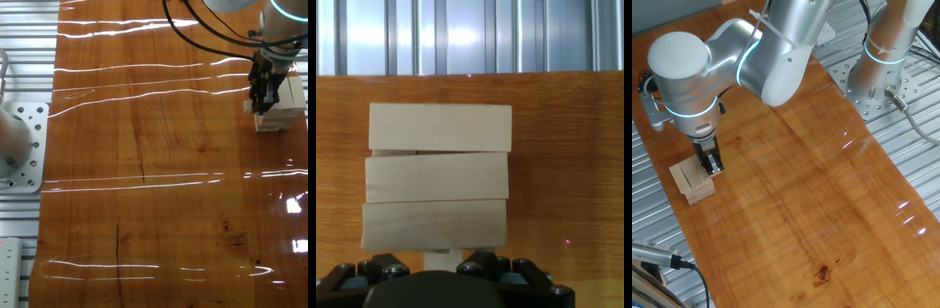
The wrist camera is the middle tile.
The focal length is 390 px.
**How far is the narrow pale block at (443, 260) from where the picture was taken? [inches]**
8

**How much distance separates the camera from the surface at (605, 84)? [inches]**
12

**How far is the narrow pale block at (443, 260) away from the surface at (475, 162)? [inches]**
2

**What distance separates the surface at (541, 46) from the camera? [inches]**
12

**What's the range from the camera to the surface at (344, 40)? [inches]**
12

